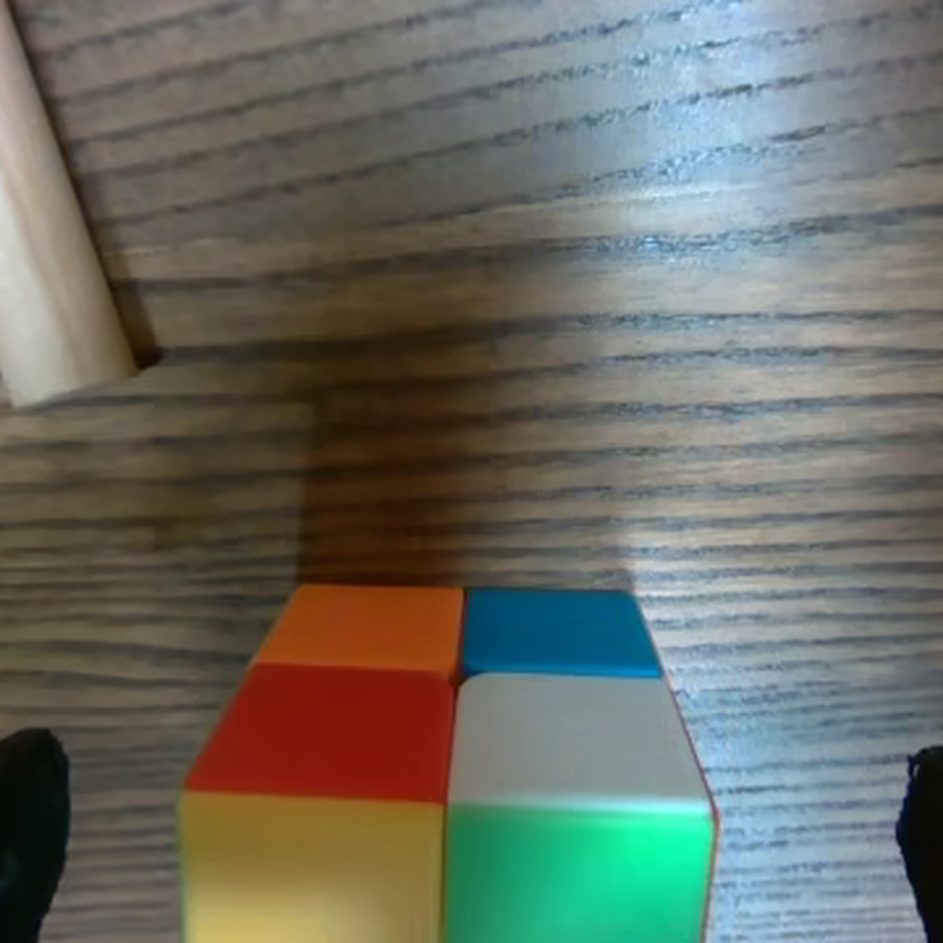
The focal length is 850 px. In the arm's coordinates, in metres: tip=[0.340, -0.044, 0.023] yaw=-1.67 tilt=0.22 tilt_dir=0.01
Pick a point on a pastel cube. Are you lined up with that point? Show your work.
Pastel cube: pixel (580, 800)
Spot straight below the gripper: (483, 775)
Error right in the image ≈ 0.009 m
Error up in the image ≈ 0.008 m (measured in the arm's xy plane; from this camera angle, the point appears below the landing spot)
Image right, in the arm's axes = (cos(yaw), sin(yaw)) = (cos(-1.67), sin(-1.67)) = (-0.099, -0.995)
Image up, in the arm's axes = (-sin(yaw), cos(yaw)) = (0.995, -0.099)
Move = error right * image right + error up * image up = 0.009 * (-0.099, -0.995) + 0.008 * (0.995, -0.099) = (0.007, -0.010) m
Goal = tip + move = (0.340, -0.044) + (0.007, -0.010) = (0.347, -0.054) m
Distance to move = sqrt(0.007^2 + (-0.010)^2) = 0.012 m
Lined up (within 0.02 m)? 0.012 < 0.02, so yes
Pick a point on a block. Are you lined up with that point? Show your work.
Block: pixel (538, 629)
Spot straight below the gripper: (483, 775)
Error right in the image ≈ 0.006 m
Error up in the image ≈ 0.010 m
Image right, in the arm's axes = (cos(yaw), sin(yaw)) = (cos(-1.67), sin(-1.67)) = (-0.099, -0.995)
Image up, in the arm's axes = (-sin(yaw), cos(yaw)) = (0.995, -0.099)
Move = error right * image right + error up * image up = 0.006 * (-0.099, -0.995) + 0.010 * (0.995, -0.099) = (0.009, -0.007) m
Goal = tip + move = (0.340, -0.044) + (0.009, -0.007) = (0.349, -0.051) m
Distance to move = sqrt(0.009^2 + (-0.007)^2) = 0.011 m
Lined up (within 0.02 m)? 0.011 < 0.02, so yes
